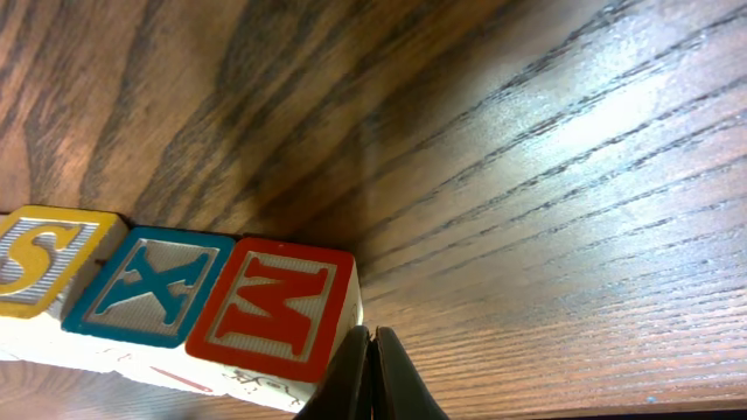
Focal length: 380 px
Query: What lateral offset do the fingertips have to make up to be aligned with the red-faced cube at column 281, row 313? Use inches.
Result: 0.7 in to the left.
